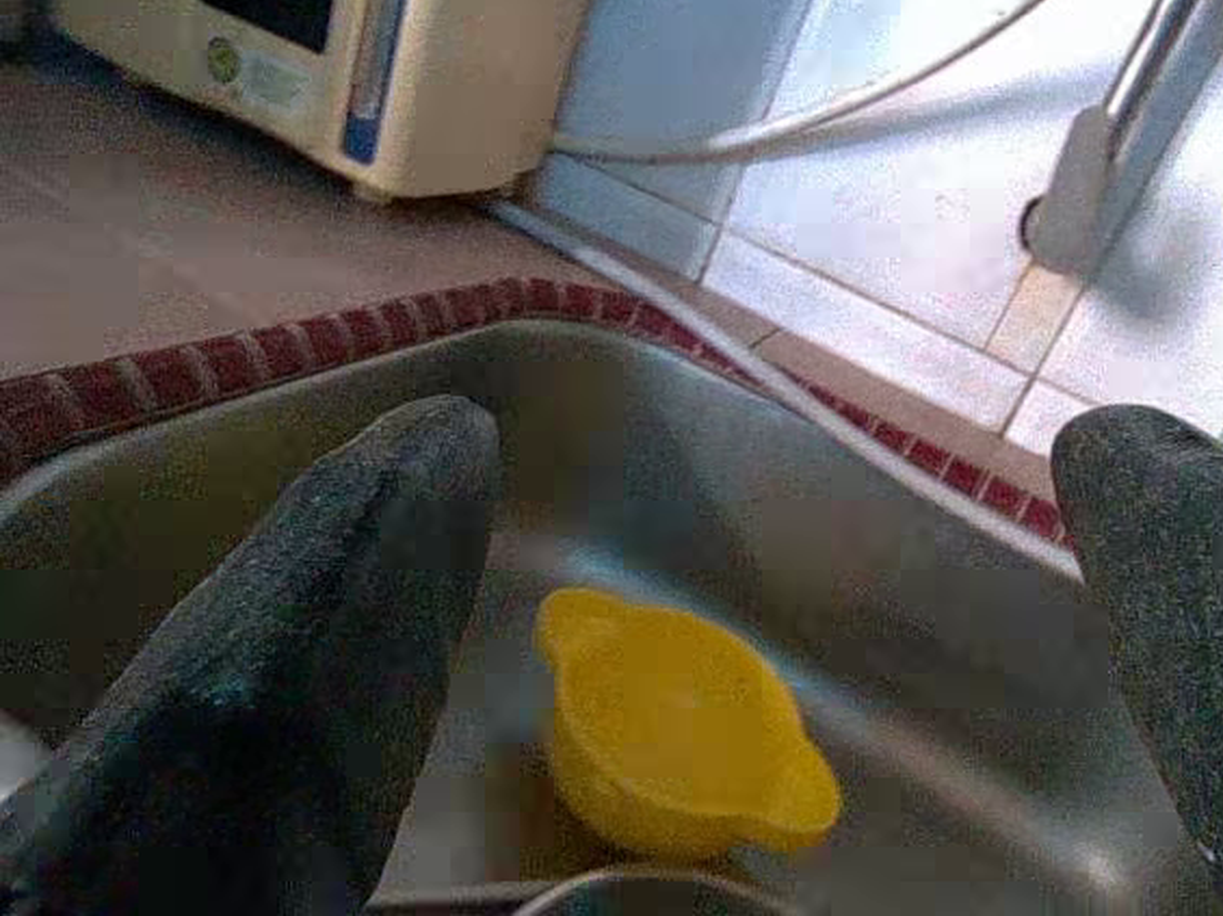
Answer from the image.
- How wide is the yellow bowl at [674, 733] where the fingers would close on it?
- 104 millimeters
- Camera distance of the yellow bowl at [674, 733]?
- 333 millimeters
